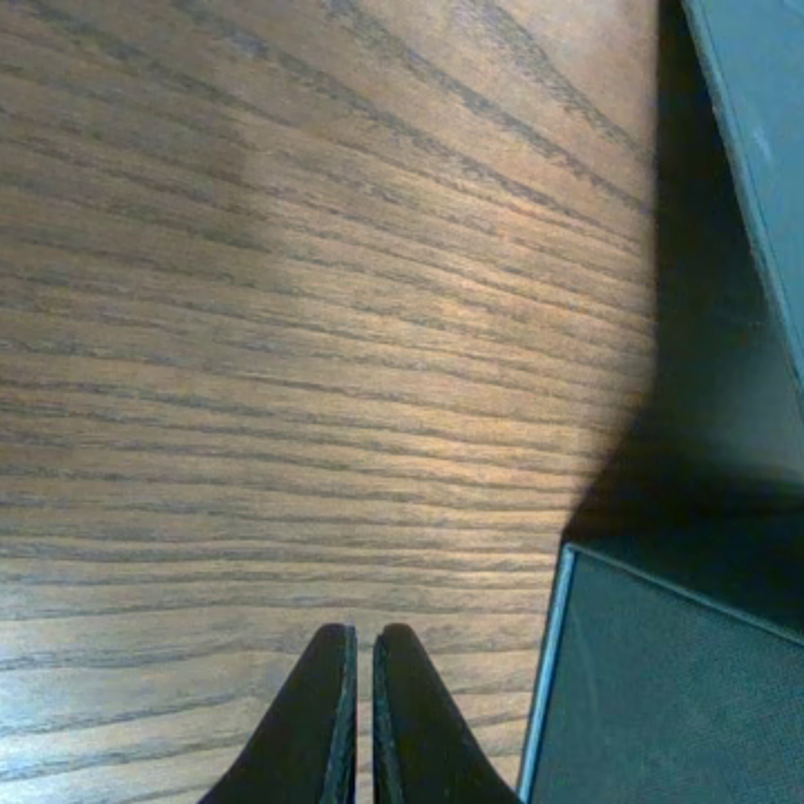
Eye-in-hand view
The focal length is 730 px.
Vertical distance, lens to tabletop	0.132 m
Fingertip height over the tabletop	0.061 m
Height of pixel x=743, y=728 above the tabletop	0.060 m
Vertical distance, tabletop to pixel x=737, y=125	0.025 m
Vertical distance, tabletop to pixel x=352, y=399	0.000 m
